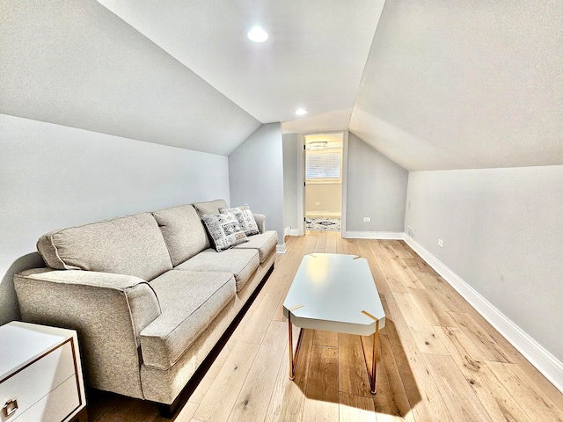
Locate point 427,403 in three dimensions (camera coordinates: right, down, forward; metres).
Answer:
(0.79, 1.04, 1.31)

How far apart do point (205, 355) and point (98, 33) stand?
192 cm

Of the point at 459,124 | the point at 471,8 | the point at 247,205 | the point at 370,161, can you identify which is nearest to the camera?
the point at 471,8

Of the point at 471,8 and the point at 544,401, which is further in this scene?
the point at 544,401

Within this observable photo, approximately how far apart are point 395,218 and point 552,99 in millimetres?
3690

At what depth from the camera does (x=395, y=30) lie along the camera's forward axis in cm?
137

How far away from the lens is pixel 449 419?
1.22 metres

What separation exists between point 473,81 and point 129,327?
2133 millimetres

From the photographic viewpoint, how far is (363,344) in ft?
5.84

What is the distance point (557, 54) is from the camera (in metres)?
0.88

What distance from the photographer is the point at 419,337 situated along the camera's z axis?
1.84 m

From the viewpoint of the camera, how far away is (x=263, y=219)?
3.23m

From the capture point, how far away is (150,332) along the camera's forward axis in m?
1.16

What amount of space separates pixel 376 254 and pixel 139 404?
11.0 ft

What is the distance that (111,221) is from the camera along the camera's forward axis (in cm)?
174

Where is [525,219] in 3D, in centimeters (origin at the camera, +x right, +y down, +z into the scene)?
(174, 6, 172)

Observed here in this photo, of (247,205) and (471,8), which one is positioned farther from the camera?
(247,205)

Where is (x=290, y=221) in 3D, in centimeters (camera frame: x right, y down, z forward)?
(19, 23, 502)

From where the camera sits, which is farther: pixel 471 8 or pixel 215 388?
pixel 215 388

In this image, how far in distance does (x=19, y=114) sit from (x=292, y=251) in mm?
3360

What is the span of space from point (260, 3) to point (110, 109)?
1.29 meters

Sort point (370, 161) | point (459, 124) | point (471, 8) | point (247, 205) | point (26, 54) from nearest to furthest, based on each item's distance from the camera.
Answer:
point (471, 8), point (26, 54), point (459, 124), point (247, 205), point (370, 161)

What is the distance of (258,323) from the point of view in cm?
206
